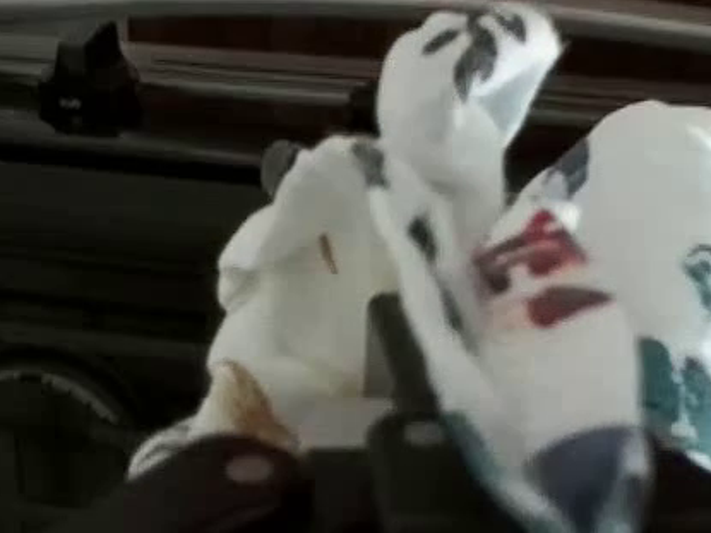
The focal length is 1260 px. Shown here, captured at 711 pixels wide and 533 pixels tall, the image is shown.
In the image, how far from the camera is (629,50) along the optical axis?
66.7 centimetres

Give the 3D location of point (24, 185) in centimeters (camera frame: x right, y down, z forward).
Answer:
(-14.5, -3.5, 53.8)

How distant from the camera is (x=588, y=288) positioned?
0.137 metres

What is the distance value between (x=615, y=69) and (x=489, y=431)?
585 millimetres

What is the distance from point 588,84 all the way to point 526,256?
0.549 metres

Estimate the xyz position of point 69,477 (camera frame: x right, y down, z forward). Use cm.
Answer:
(-14.4, 10.6, 62.2)

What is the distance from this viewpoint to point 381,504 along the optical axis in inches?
4.53

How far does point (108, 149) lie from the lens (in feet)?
1.820

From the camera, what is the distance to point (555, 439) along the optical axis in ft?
0.422

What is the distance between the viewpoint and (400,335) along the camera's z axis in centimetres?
15.1

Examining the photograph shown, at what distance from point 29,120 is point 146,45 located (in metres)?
0.129

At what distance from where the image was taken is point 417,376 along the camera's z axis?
14.1cm

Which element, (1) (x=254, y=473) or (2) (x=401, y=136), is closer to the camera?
(1) (x=254, y=473)

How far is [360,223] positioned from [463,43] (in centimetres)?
2.6

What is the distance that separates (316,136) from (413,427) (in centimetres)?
47.5

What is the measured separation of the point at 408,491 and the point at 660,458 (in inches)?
1.11

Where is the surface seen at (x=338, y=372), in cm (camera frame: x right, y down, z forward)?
(-0.2, 1.3, 15.8)

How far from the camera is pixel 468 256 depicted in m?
0.147

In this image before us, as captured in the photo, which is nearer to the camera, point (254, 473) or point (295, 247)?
point (254, 473)

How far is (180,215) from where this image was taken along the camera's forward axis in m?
0.526
